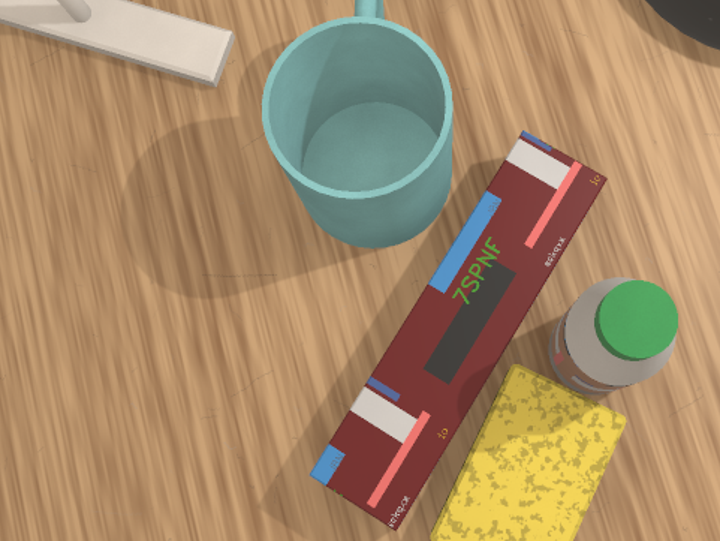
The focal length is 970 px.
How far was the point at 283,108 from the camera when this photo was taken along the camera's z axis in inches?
17.41

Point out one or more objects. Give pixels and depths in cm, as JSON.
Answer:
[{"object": "sponge", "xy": [529, 480], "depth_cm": 44.4}, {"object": "box", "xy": [458, 330], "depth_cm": 45.0}]

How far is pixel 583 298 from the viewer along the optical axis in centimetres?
40.1

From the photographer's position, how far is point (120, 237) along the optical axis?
1.686 feet

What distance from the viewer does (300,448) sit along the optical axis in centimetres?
48.6

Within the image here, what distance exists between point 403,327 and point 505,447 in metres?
0.07

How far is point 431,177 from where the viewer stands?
0.42 meters

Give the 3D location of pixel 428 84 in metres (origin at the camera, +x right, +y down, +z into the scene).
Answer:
(0.032, -0.085, 0.445)

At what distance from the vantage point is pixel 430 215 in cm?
48.1

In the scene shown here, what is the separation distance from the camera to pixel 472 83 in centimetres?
51.2

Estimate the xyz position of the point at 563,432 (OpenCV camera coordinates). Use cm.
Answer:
(9.4, 7.5, 44.7)

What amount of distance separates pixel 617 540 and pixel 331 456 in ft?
0.48

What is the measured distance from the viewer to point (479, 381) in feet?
1.46

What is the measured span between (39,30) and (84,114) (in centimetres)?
5.1
